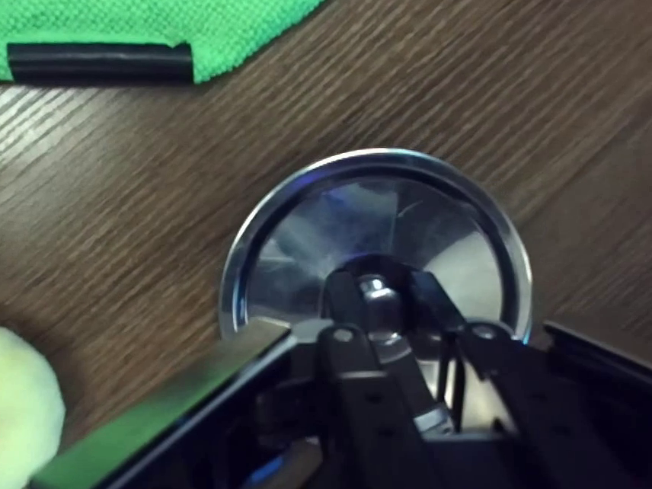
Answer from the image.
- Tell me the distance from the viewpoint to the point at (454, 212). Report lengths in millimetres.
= 182
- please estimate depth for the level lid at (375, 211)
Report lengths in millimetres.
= 178
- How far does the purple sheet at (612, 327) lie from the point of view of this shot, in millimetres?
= Not in frame
